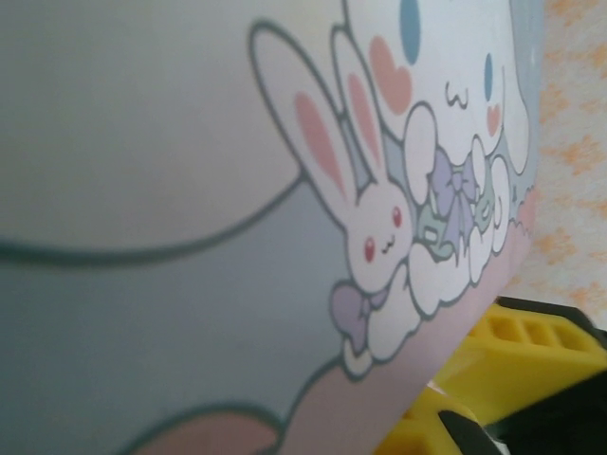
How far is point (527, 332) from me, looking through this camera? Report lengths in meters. The camera is 0.130 m from point (527, 332).
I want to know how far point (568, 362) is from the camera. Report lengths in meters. 0.123 m from the camera.
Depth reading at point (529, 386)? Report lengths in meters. 0.133 m from the camera.
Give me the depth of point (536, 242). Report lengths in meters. Depth: 0.592 m.
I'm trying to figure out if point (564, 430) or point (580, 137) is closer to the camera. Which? Point (564, 430).
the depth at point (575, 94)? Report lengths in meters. Point (575, 94) sits about 0.554 m away.
